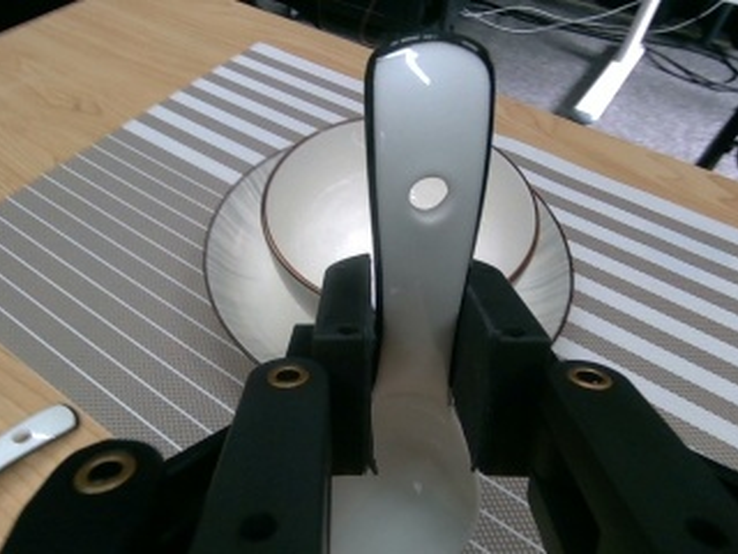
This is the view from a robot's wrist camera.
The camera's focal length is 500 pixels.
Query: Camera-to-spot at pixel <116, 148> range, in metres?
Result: 0.335 m
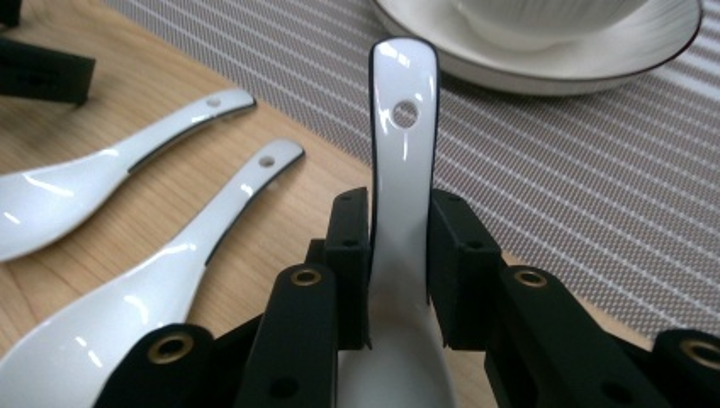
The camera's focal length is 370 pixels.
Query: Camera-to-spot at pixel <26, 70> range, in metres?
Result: 0.153 m
